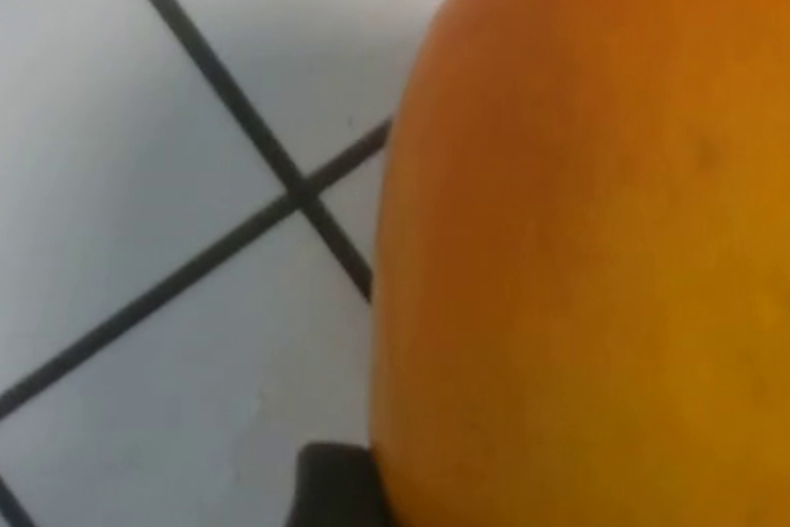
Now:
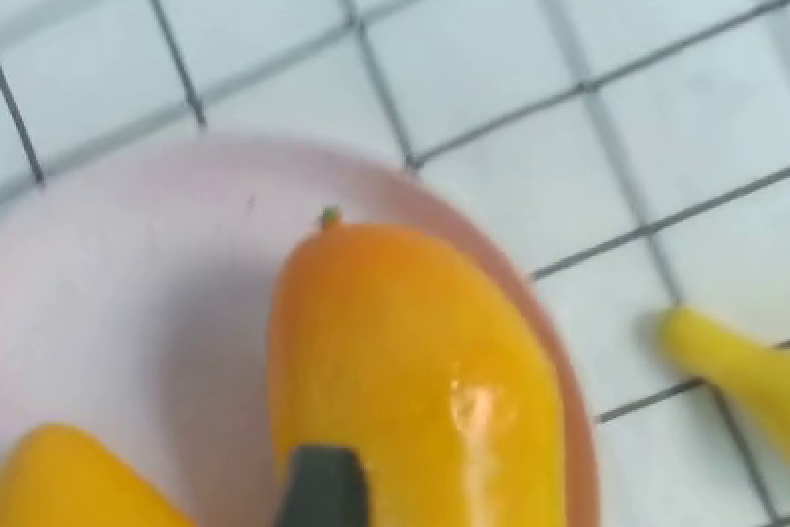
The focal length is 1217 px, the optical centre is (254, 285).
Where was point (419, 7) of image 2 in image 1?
out of view
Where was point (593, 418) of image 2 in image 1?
out of view
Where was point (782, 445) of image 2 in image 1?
out of view
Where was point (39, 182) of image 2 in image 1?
out of view
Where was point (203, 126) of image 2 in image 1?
out of view
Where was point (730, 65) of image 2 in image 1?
out of view
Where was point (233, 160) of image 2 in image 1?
out of view
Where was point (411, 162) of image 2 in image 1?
out of view
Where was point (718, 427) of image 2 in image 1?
out of view
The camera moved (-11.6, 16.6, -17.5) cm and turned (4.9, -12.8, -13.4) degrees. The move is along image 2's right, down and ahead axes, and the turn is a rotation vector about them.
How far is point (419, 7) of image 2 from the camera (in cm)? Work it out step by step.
Match in image 1: out of view, so can't triangulate
Estimated depth ≈ 31.8 cm
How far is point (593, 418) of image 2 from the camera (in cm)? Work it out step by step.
Match in image 1: out of view, so can't triangulate
Estimated depth ≈ 29.7 cm
